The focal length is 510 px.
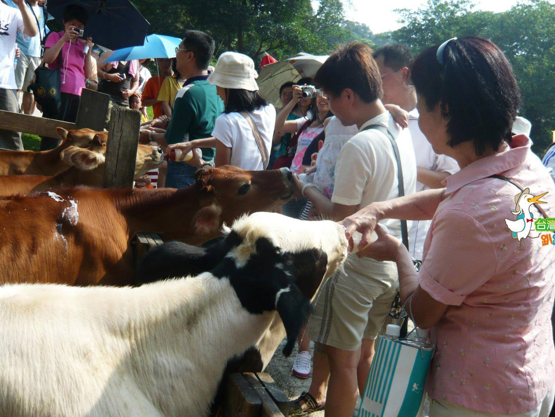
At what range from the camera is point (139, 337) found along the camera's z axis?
6.10 feet

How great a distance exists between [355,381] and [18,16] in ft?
21.8

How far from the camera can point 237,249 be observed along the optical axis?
206 cm

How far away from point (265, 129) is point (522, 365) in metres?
3.53

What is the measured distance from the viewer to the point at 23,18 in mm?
6863

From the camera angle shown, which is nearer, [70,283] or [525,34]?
[70,283]

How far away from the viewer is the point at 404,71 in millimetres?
4108

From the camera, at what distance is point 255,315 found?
6.48 feet

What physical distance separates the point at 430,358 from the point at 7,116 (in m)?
5.73

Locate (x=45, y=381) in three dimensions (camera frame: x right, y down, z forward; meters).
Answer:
(-0.74, 0.55, 1.64)

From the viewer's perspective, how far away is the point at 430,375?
198cm

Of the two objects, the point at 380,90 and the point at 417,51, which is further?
the point at 417,51

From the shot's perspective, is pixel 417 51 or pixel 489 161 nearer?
pixel 489 161

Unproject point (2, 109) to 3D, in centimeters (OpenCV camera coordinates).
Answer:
(-352, -126, 657)

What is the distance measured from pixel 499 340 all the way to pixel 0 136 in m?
6.56

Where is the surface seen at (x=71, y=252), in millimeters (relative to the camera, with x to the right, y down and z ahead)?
(-1330, 284, 3315)

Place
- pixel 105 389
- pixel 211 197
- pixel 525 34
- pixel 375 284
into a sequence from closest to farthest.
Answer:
pixel 105 389 < pixel 375 284 < pixel 211 197 < pixel 525 34

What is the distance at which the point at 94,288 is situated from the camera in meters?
2.02

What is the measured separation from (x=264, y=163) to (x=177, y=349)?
3417 mm

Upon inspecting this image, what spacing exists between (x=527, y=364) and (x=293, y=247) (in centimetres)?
94

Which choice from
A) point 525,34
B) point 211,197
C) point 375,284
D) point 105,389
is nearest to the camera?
point 105,389

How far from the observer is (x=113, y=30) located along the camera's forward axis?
8893mm

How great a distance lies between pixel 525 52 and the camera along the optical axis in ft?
178
